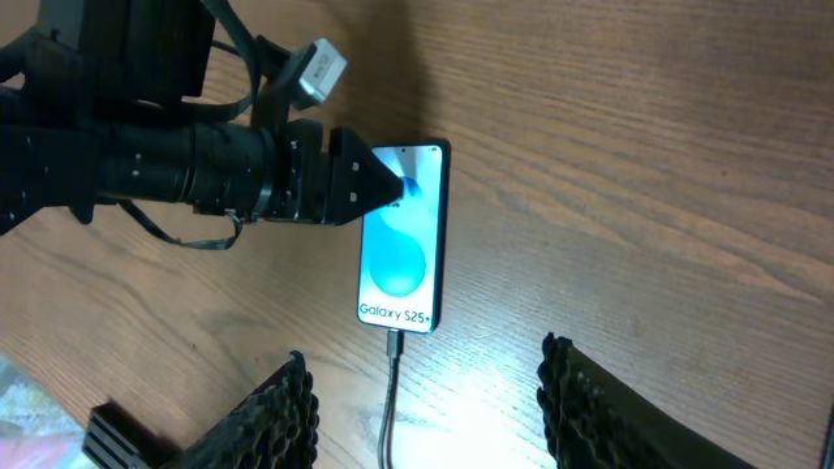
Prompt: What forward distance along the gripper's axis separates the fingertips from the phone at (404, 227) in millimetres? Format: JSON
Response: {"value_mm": 256}

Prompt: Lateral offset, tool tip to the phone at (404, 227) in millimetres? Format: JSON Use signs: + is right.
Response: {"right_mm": -9}

